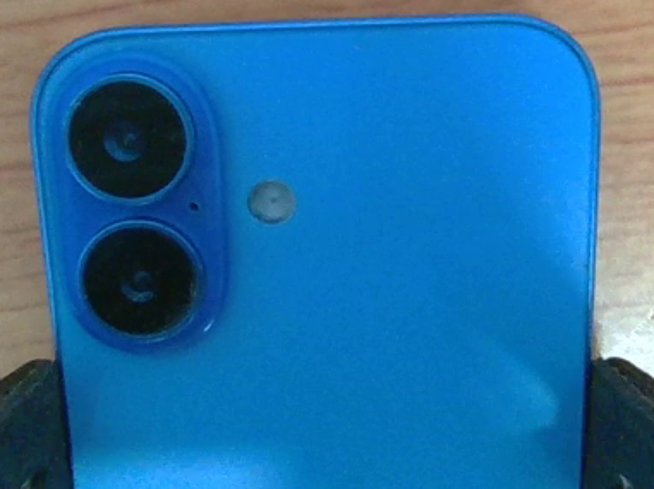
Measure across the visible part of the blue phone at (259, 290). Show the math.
Real size ≈ 6.9 cm
Edge pixels: (50, 290), (591, 290)
Size in the image = 591 − 50 = 541 px
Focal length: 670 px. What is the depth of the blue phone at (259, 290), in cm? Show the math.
Distance from the camera = focal length × real size ÷ size in the image = 670 × 6.9 ÷ 541 = 8.5 cm
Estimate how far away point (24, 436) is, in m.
0.080
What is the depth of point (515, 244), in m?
0.084
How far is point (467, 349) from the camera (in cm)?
8.6
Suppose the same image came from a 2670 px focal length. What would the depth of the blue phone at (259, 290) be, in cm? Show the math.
Distance from the camera = focal length × real size ÷ size in the image = 2670 × 6.9 ÷ 541 = 34.1 cm
